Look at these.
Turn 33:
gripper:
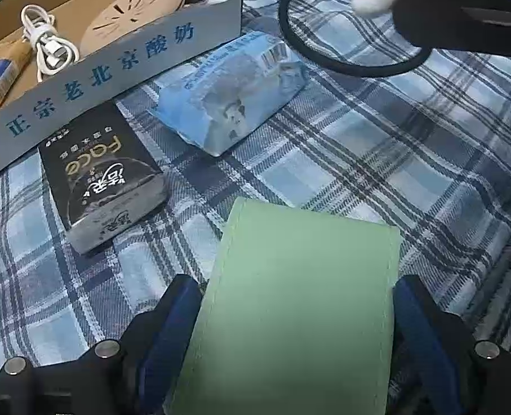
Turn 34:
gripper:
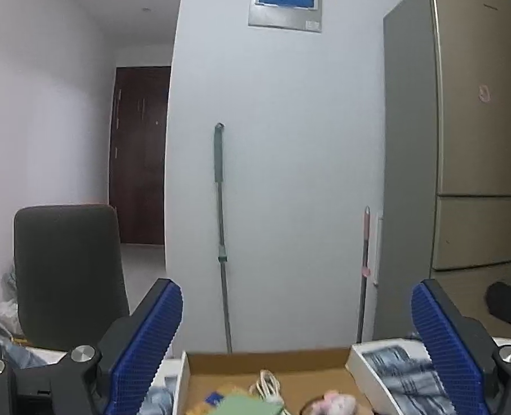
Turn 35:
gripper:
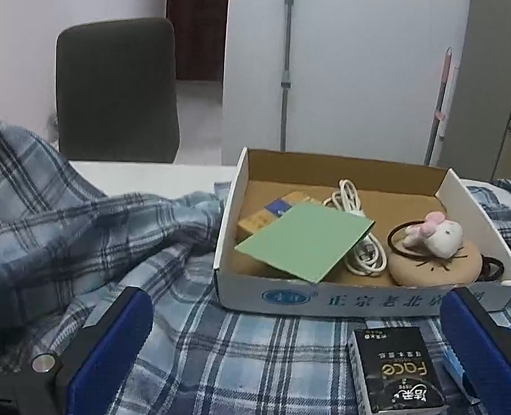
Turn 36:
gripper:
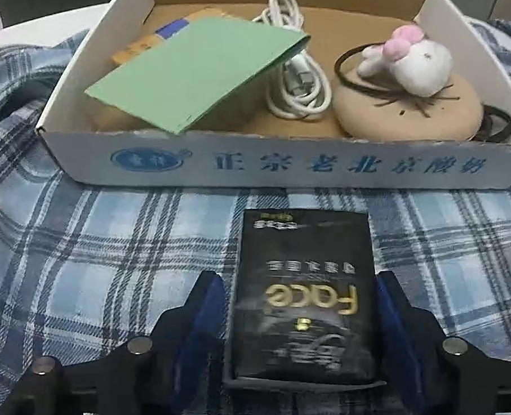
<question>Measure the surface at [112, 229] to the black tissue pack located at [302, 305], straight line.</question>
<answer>91mm.</answer>
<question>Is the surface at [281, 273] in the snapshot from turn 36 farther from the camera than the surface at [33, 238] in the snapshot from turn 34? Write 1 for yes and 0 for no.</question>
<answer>0</answer>
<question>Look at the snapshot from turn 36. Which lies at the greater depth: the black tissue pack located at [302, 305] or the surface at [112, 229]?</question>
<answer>The surface at [112, 229].</answer>
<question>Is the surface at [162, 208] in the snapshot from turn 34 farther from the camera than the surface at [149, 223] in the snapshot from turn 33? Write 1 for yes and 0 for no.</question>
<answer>1</answer>
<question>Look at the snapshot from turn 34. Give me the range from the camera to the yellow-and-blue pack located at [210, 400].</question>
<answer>370mm.</answer>
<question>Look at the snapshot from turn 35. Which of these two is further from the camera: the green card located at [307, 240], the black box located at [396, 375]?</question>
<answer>The green card.</answer>
